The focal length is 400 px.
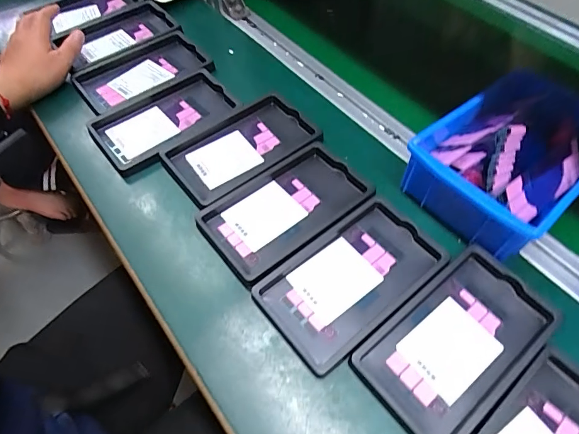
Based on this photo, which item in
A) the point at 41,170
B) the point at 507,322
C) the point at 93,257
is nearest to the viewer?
the point at 507,322

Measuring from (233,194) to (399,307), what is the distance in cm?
18.8

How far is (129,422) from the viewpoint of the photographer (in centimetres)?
43.0

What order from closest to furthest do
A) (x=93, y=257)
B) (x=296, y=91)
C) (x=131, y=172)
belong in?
(x=131, y=172) < (x=296, y=91) < (x=93, y=257)

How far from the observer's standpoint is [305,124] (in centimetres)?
44.6

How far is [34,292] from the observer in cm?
123.4

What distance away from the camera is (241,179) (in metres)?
0.42

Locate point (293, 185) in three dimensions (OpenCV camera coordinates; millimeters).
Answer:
(4, -33, 417)

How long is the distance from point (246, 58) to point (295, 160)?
203 millimetres

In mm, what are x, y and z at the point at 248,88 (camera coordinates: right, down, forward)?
(-61, -190, 590)

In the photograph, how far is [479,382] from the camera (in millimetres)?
310

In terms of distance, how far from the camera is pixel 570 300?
35.1 centimetres

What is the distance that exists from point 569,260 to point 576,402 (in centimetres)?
12.8

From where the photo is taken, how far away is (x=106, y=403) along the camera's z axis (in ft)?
1.35

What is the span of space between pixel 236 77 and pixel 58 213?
0.81 meters

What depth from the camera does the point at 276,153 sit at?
0.43 m

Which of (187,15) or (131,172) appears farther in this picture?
(187,15)

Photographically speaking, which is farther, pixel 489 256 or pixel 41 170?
pixel 41 170

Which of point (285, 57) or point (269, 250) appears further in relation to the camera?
point (285, 57)

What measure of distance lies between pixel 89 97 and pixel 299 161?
27.4 centimetres

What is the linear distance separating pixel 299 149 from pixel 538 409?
30.6 centimetres

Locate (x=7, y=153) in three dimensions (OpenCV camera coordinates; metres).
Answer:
(-0.714, -0.162, 1.012)

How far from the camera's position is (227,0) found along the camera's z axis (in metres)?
0.59
